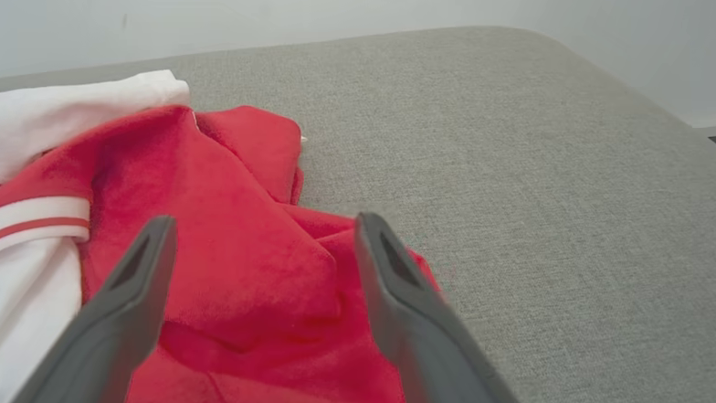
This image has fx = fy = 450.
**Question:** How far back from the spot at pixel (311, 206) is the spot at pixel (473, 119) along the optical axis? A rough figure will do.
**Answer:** 8 cm

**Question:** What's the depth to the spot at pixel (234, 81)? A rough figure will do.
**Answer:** 36 cm

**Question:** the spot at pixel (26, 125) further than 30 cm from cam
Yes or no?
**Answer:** no

